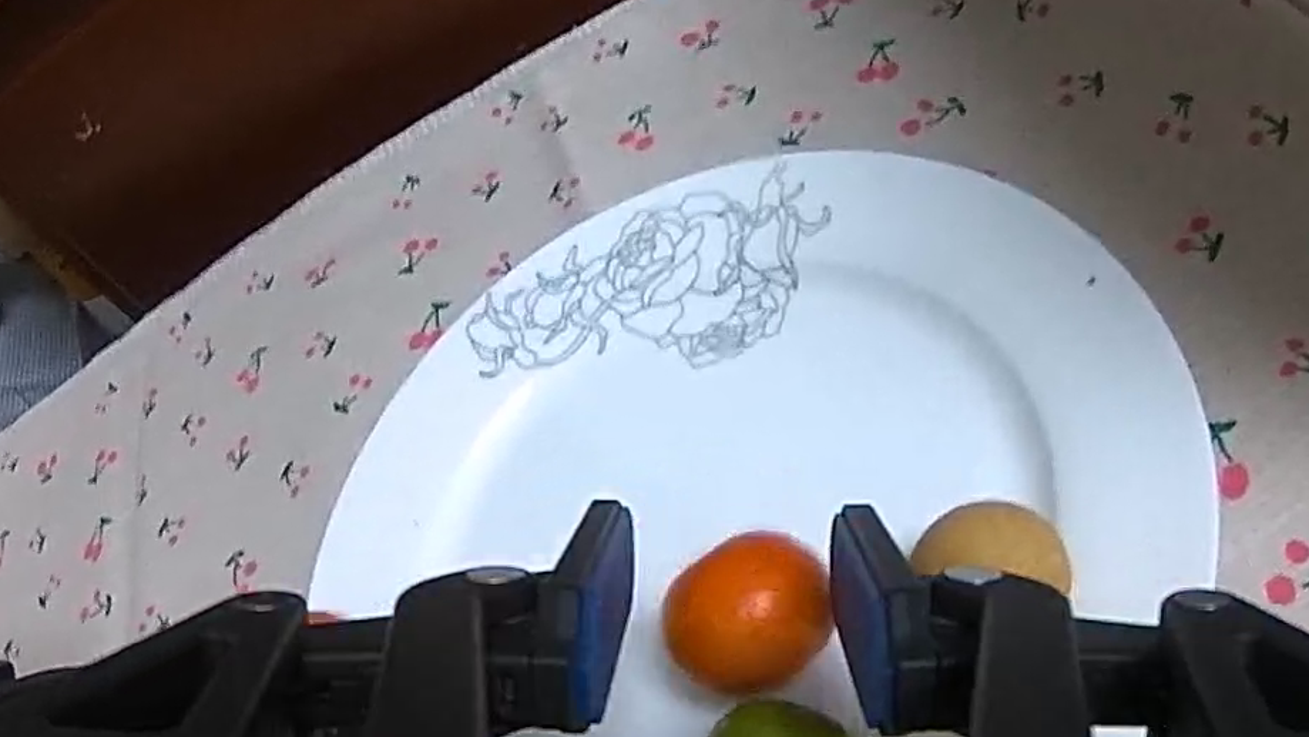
Input: Pulling a string tight with the small round tan fruit at (993, 532) as the anchor and the larger orange at (748, 610) as the far end, which way does it stretch in the image, right or left?
Output: left
Input: Suppose the camera were aimed squarely at the small round tan fruit at (993, 532). Which way, left or right, should it pan to center the larger orange at (748, 610)?
Output: left
